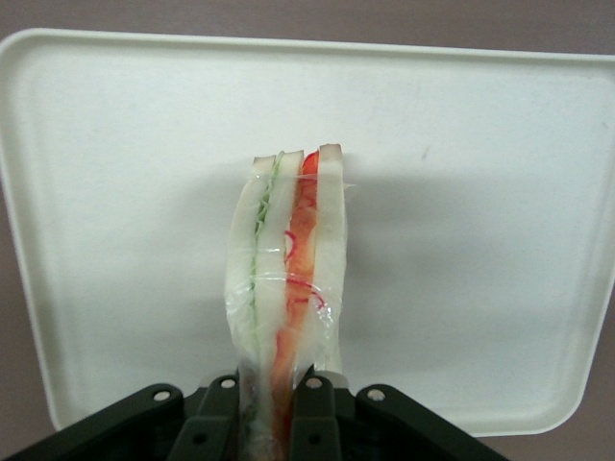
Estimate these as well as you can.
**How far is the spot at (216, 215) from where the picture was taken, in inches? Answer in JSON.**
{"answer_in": 9.1}

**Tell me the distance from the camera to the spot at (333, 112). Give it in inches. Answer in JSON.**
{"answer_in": 8.7}

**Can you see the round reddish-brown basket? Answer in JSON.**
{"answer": false}

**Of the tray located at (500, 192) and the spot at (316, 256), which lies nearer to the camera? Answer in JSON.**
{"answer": "spot at (316, 256)"}

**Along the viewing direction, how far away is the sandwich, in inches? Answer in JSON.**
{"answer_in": 5.2}

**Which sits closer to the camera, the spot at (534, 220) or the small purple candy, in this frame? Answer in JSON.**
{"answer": null}

